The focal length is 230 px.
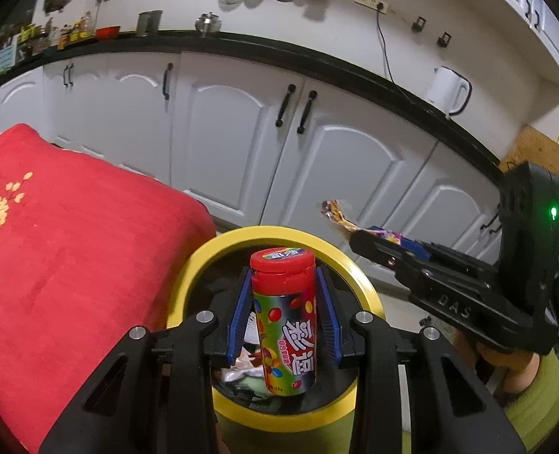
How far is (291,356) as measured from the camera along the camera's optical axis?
0.104 m

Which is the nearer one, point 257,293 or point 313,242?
point 257,293

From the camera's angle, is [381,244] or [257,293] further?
[381,244]

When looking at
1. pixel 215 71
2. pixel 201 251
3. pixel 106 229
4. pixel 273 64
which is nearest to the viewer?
pixel 106 229

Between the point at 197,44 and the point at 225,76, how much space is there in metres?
0.138

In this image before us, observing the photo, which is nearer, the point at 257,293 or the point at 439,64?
the point at 257,293

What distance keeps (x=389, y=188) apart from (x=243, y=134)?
0.461m

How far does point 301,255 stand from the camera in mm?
114

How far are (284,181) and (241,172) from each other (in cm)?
14.5

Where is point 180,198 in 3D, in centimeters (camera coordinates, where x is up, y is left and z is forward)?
(3.6, 12.4, 26.4)

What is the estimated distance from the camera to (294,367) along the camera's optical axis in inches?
4.06

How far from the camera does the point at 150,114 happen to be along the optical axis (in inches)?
25.12

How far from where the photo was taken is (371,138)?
21.06 inches

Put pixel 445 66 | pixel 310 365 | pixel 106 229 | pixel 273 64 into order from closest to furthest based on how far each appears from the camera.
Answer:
1. pixel 310 365
2. pixel 106 229
3. pixel 273 64
4. pixel 445 66

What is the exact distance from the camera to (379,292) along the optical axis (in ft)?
3.082

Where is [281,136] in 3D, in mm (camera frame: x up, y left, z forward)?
(254, -6, 600)

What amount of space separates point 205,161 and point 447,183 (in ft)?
2.572

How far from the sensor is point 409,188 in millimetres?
593

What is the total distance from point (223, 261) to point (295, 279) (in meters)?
0.213

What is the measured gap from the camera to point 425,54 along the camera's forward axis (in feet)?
2.129

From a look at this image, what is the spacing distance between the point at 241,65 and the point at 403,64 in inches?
30.67

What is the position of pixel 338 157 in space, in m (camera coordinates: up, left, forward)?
(0.193, -0.165, 0.598)

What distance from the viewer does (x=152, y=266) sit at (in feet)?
0.605
